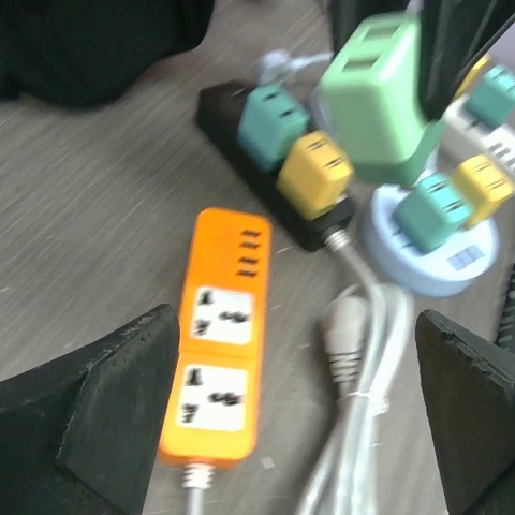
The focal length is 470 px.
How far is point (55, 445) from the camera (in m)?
0.075
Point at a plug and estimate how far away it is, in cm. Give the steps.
Pixel: (431, 214)
Opposite edges: (407, 237), (454, 189)
Apparent size = √((454 − 407)² + (237 − 189)²) = 67 px
Actual size ≈ 4.8 cm
Depth = focal length × actual size / apparent size = 470 × 4.8 / 67 = 33.7 cm
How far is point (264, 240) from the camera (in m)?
0.313
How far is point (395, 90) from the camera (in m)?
0.141
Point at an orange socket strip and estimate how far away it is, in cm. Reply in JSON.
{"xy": [214, 405], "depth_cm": 24.7}
